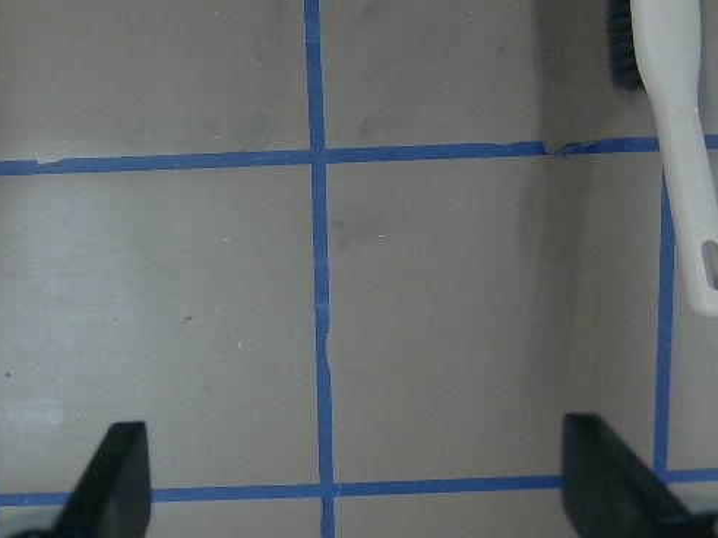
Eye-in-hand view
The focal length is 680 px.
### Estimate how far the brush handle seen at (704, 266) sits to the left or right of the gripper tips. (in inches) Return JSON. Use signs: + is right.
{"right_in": 8.3}

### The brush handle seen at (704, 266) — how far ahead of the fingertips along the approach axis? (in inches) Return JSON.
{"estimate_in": 8.6}

